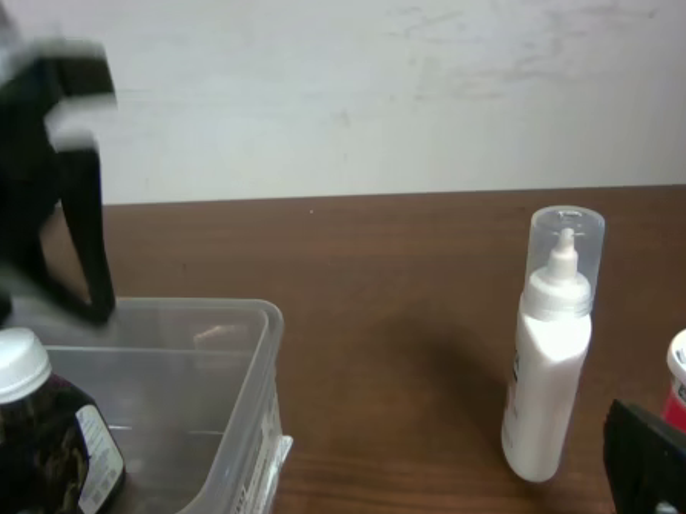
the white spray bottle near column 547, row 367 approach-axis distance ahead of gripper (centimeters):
11.1
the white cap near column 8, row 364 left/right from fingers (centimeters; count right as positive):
-12.9
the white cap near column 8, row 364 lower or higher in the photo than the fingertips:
higher
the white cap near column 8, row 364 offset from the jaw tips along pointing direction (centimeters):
9.2
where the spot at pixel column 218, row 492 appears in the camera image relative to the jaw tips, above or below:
below
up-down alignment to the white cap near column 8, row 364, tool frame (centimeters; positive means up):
-5.3
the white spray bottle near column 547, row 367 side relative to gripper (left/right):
right
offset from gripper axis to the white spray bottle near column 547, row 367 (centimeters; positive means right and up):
[10.0, -6.7]
